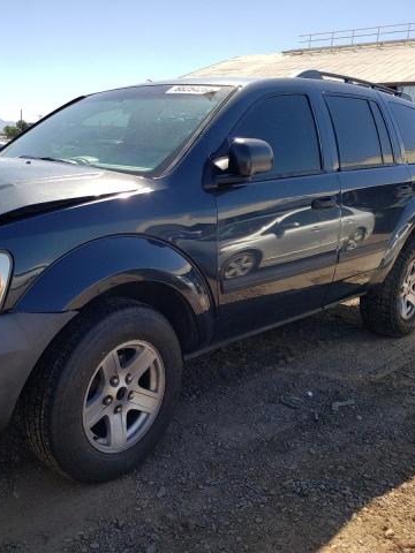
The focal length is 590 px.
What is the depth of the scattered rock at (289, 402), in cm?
361.8
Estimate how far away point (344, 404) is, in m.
3.609
